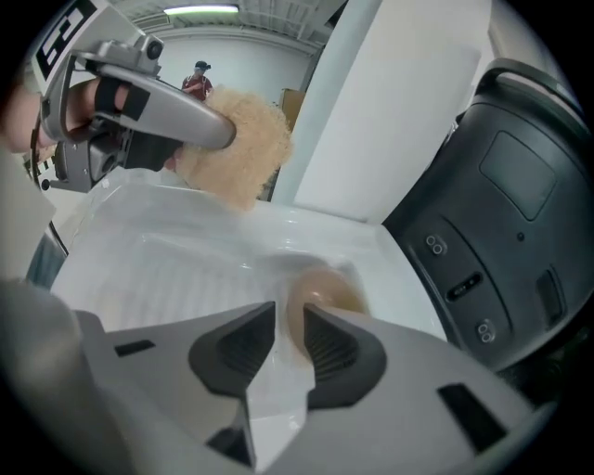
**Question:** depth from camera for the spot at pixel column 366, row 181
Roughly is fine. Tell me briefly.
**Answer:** Roughly 0.22 m from the viewpoint.

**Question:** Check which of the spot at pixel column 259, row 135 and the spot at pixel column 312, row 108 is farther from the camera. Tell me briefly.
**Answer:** The farther one is the spot at pixel column 312, row 108.

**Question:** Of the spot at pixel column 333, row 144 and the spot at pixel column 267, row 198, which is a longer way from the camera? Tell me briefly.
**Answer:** My answer is the spot at pixel column 267, row 198.

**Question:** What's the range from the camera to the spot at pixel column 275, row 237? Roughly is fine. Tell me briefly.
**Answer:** 0.19 m or so.

